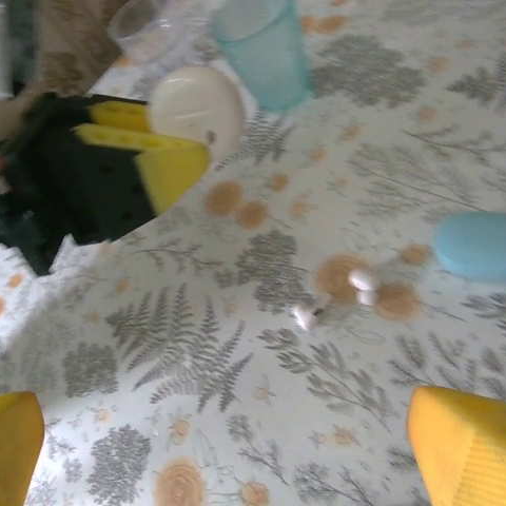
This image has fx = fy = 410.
Question: How far must you still advance to be level with the light blue pebble-shaped case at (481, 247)? Answer in cm. Tell me briefly.
Answer: 16.1 cm or so.

Question: Does the light blue pebble-shaped case sit on the left-hand side of the gripper in this picture? (Y/N)
Answer: N

